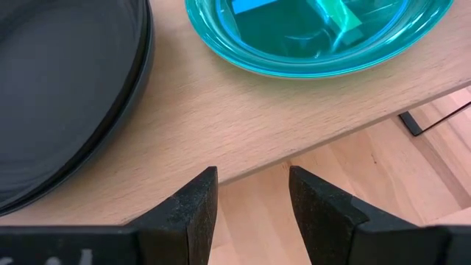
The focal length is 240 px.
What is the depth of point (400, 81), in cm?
12.9
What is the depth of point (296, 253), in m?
0.235
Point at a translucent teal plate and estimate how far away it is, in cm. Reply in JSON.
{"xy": [288, 39], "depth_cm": 14.8}
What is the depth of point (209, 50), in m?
0.162
